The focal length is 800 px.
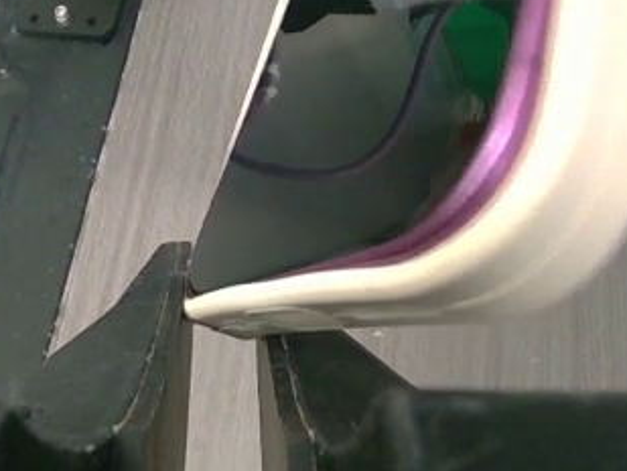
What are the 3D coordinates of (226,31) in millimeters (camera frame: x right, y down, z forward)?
(-56, -131, 500)

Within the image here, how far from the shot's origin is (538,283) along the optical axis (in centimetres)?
6.9

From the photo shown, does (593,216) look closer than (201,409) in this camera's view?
Yes

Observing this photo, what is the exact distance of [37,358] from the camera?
42.1cm

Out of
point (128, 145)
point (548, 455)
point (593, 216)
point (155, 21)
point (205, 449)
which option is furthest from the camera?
point (155, 21)

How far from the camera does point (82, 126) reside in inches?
18.64

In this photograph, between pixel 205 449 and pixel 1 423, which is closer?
pixel 1 423

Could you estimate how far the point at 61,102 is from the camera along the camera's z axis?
1.577 ft

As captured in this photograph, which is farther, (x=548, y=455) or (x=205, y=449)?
(x=205, y=449)

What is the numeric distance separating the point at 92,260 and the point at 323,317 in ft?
1.225

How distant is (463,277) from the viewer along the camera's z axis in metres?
0.069

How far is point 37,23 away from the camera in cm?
49.7

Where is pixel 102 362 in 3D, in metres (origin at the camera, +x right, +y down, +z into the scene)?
(-0.024, 0.015, 0.091)

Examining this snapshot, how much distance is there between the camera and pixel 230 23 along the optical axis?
0.502 metres

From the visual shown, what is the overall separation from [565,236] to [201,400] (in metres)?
0.365

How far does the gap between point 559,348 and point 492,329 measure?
3.3 cm

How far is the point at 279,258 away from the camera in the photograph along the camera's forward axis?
100 mm

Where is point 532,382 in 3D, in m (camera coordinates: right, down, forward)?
(0.107, 0.072, 0.410)

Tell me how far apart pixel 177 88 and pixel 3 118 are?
111 mm

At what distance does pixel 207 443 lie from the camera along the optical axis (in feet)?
1.321

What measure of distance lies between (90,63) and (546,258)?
1.533 feet

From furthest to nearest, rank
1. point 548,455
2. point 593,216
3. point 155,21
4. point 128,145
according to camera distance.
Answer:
point 155,21
point 128,145
point 593,216
point 548,455
